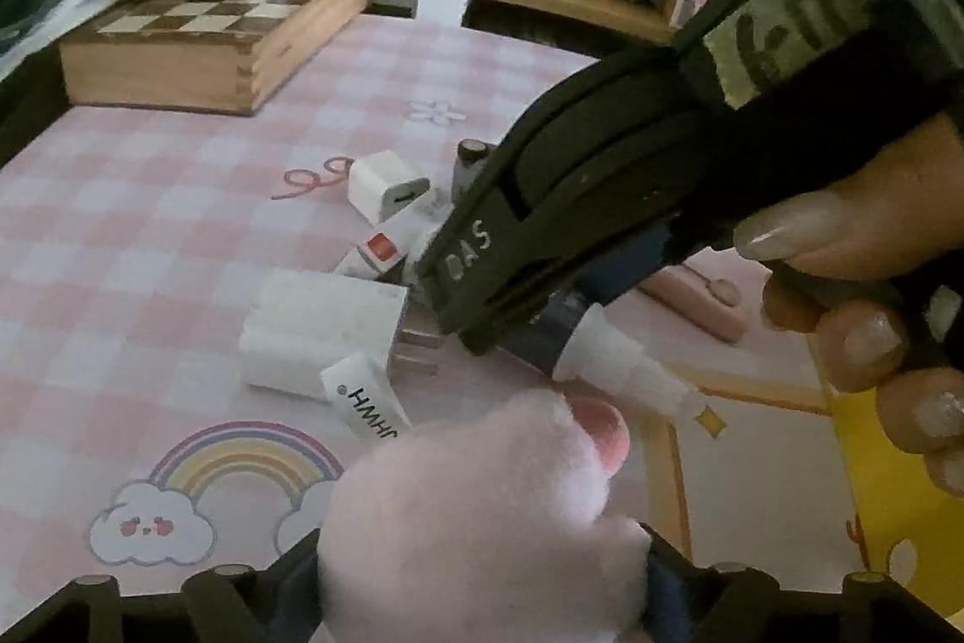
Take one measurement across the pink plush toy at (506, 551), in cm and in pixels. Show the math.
Actual span ~ 6.4 cm
Opposite edges: (319, 559), (649, 545)
Span in the image = sqrt((649 - 319)**2 + (559 - 545)**2) = 330 px
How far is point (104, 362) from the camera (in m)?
0.198
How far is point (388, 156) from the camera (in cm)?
26.6
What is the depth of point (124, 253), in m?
0.234
